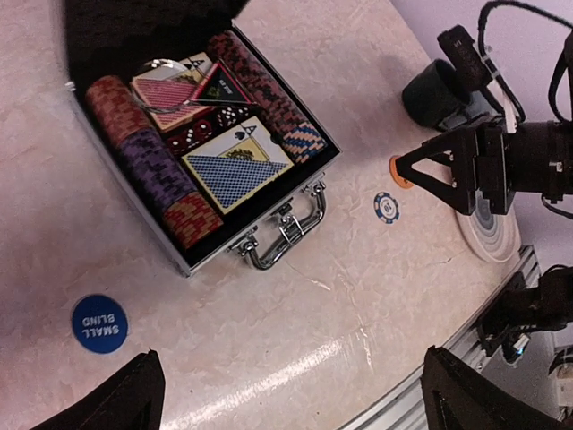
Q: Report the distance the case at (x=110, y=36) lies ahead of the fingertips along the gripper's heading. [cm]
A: around 20.2cm
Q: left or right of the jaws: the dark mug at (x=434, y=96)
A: right
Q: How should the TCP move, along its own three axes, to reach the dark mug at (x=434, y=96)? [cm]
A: 22.0cm to the right / 6.4cm up / 38.7cm forward
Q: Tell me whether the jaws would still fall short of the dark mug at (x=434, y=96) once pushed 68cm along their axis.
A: nope
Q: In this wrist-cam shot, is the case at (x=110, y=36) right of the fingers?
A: nope
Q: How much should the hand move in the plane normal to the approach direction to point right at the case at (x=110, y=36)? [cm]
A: 15.5cm to the left / 13.3cm up
